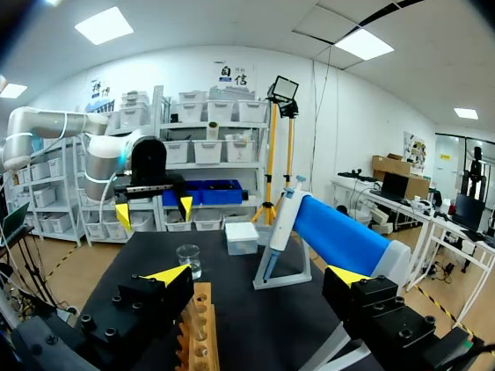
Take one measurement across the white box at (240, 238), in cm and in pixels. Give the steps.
Actual size: about 10.8 cm
Endpoints: (226, 239), (259, 238)
Apparent size = sqrt((259 - 226)^2 + (239 - 238)^2) = 33 px
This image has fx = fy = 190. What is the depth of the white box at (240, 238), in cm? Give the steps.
Distance from the camera = focal length * actual size / apparent size = 190 * 10.8 / 33 = 62.2 cm
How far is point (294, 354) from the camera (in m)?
0.258
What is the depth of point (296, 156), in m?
2.518
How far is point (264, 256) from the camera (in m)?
0.439
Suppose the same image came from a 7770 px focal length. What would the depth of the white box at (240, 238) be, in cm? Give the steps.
Distance from the camera = focal length * actual size / apparent size = 7770 * 10.8 / 33 = 2542.9 cm
